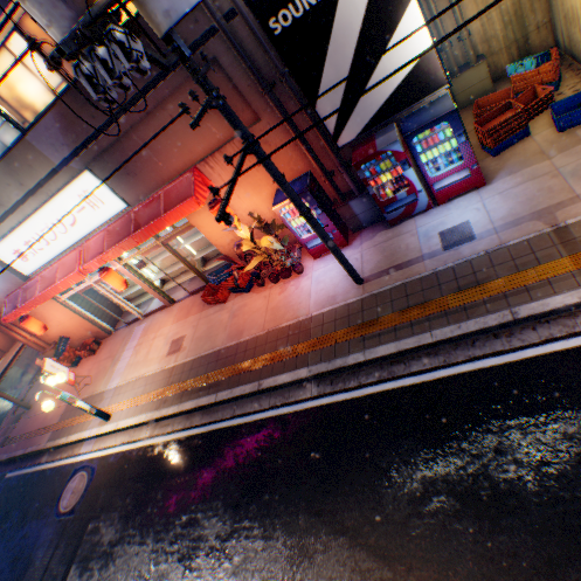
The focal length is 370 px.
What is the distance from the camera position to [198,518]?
7.90 m

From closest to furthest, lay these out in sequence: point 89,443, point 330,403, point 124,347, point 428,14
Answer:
point 330,403
point 428,14
point 89,443
point 124,347

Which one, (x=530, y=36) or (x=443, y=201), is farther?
(x=530, y=36)

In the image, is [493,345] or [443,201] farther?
[443,201]

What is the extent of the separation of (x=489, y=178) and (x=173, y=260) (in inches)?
455

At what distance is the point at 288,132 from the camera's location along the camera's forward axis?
349 inches

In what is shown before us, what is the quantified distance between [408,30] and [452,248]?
14.3 ft

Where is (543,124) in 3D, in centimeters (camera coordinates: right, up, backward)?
(595, 392, -850)

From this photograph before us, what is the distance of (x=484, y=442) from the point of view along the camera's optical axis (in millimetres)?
5568

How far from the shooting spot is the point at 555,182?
730 centimetres

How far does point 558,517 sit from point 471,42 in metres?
11.2

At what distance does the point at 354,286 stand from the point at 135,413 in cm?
757

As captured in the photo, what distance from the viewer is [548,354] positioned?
18.8ft

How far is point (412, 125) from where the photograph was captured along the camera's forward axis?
25.7 feet

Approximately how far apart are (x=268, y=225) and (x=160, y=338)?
6106 millimetres

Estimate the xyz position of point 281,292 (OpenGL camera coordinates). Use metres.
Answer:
(-0.26, -0.04, -10.69)

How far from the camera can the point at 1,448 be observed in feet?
51.6

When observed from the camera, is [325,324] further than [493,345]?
Yes

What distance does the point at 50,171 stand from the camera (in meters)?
10.4

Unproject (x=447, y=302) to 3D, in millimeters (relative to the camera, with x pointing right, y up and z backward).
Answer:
(3026, -209, -7155)

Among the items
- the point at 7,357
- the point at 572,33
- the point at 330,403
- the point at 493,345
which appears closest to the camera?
the point at 493,345

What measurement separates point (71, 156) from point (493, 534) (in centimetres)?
1192

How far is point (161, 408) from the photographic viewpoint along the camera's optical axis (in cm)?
1069
